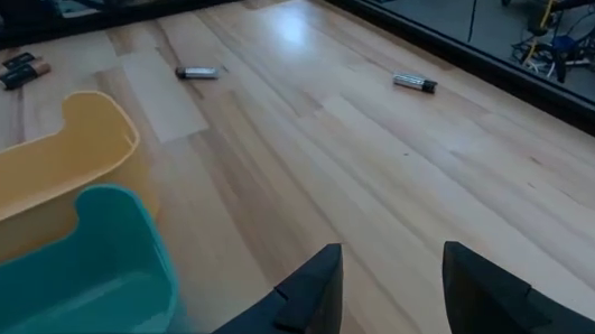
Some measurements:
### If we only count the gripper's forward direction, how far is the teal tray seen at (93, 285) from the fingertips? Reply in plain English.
Only counting the approach direction, the teal tray seen at (93, 285) is forward of the fingertip plane by 69 millimeters.

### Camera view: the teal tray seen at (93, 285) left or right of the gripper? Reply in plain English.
The side of the gripper that the teal tray seen at (93, 285) is on is the left.

